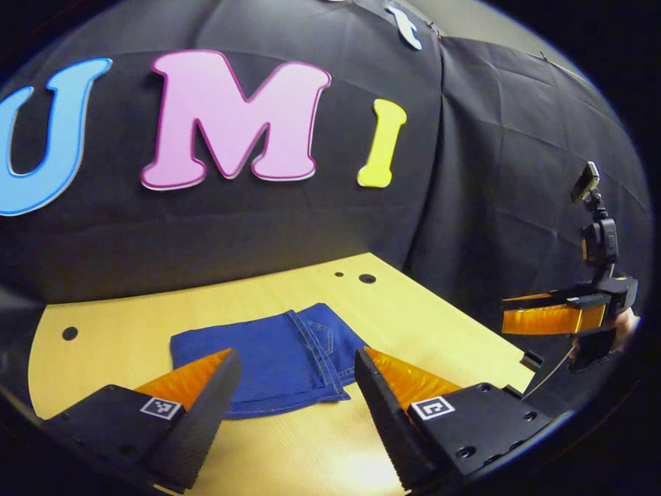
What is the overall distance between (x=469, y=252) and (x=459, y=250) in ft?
0.124

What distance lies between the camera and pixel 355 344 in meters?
0.393

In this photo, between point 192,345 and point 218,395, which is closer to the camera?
point 218,395

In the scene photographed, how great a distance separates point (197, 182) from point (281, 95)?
0.217 m

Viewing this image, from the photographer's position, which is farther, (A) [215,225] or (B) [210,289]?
(B) [210,289]

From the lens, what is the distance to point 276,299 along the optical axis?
19.82 inches

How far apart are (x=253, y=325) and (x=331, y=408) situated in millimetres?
228

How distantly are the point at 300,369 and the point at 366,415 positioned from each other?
0.452 feet

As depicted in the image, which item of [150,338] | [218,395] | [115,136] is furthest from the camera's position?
[150,338]

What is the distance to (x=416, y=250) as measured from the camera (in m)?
0.842

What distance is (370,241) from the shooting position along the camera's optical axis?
0.665m

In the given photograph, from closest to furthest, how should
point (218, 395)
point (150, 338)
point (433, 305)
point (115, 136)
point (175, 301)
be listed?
1. point (218, 395)
2. point (115, 136)
3. point (150, 338)
4. point (175, 301)
5. point (433, 305)

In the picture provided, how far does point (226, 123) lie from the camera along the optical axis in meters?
0.293

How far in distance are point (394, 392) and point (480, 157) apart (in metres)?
0.835

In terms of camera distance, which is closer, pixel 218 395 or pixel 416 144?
pixel 218 395

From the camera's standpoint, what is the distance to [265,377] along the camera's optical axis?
306 millimetres

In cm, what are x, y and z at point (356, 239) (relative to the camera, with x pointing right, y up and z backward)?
(7.1, 2.4, -62.9)

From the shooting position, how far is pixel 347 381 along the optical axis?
0.314 m

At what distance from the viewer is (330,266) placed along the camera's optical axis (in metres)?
0.667

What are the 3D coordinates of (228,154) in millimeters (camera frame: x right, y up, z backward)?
(-159, 171, -327)

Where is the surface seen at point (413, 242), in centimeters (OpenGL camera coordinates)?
(29.9, 2.3, -81.0)

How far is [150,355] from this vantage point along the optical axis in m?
0.281

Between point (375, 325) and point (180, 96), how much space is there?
58.2cm
